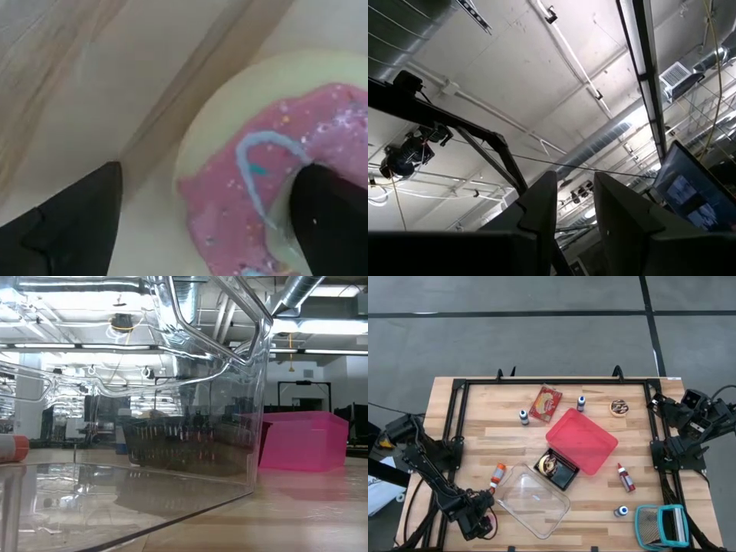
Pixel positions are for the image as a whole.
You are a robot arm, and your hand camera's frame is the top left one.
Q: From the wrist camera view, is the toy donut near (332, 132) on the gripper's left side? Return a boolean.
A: false
